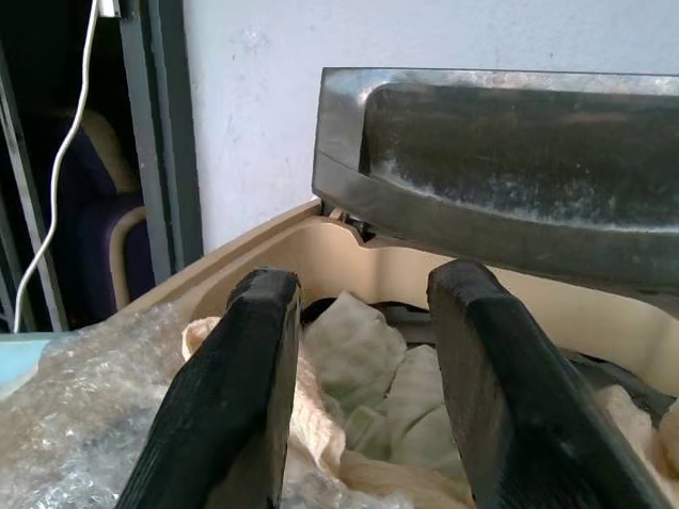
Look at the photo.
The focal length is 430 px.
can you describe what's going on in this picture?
two dark gripper fingers reach toward a tan container holding crumpled pale cloth-like items. there's clear crinkly plastic at the lower left and a big dark grey panel with a worn, shiny edge at the upper right. behind it all is a pale wall, with a dark doorway and a hanging white cable on the left.

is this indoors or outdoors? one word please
indoors

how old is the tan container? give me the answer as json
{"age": null, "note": "can't tell from the photo"}

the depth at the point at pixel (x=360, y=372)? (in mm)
406

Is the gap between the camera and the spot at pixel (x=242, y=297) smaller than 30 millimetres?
No.

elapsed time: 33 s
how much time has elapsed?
33 seconds have elapsed.

